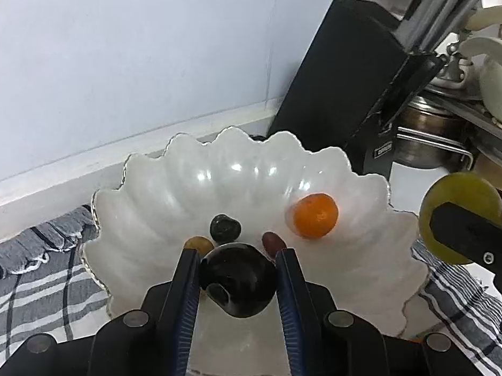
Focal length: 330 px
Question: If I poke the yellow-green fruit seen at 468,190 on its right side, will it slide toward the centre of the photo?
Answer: yes

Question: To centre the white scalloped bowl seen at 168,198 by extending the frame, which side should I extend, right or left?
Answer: left

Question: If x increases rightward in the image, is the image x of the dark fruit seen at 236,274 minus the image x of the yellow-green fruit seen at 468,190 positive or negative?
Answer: negative

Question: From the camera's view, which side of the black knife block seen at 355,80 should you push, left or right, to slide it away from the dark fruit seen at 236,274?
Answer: left

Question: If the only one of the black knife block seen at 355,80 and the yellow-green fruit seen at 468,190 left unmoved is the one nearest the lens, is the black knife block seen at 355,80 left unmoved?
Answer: no

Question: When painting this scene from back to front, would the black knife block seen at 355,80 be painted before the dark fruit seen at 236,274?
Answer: yes

